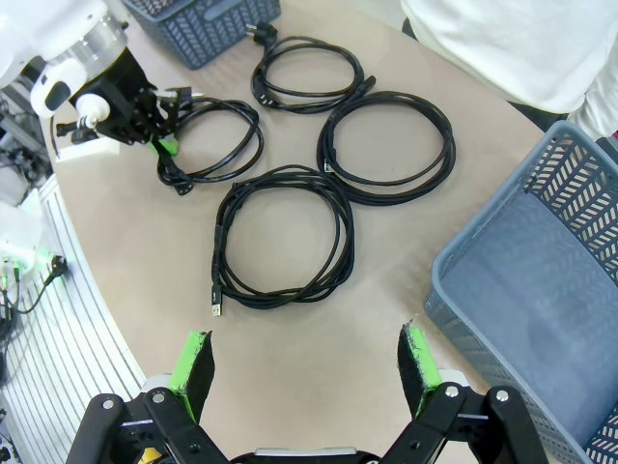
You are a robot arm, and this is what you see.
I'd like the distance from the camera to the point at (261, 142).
43.9 cm

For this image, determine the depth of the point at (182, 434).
7.4 cm

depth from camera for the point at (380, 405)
32.3 cm

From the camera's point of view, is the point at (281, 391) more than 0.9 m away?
no

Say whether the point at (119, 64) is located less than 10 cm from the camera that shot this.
no

